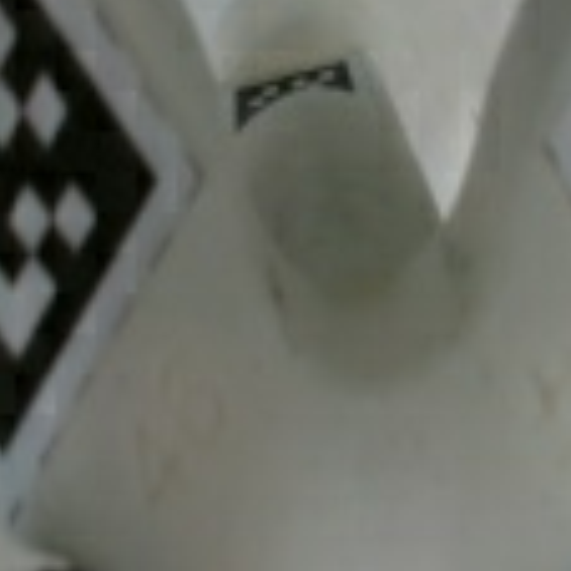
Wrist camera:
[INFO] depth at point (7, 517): 2.7 inches.
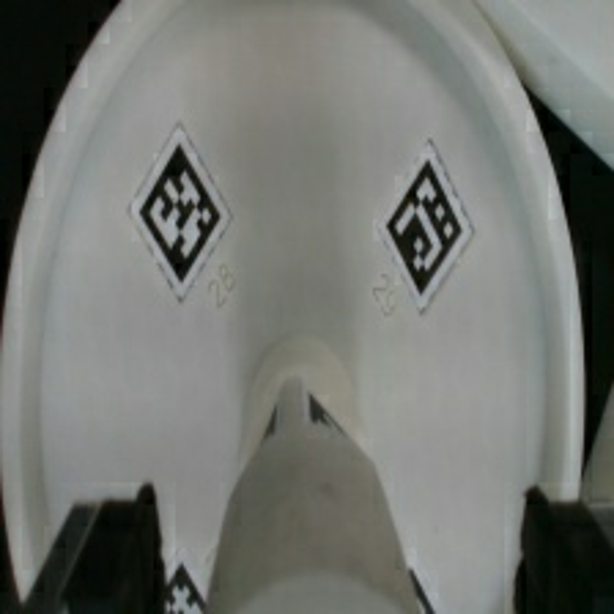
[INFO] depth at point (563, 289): 6.0 inches.
